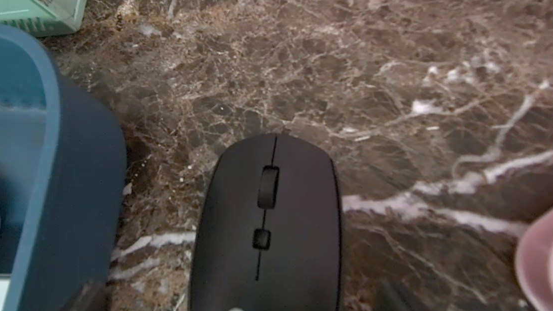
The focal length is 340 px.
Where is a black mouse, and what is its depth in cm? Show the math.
Position in the image: (267, 253)
Endpoints: (191, 272), (341, 269)
Apparent span = sqrt((341 - 191)**2 + (272 - 269)**2) = 150 px
Actual span ~ 5.5 cm
Distance = focal length * actual span / apparent span = 340 * 5.5 / 150 = 12.5 cm
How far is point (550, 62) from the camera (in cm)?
14.0
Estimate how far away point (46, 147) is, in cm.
11.5
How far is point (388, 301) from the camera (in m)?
0.087
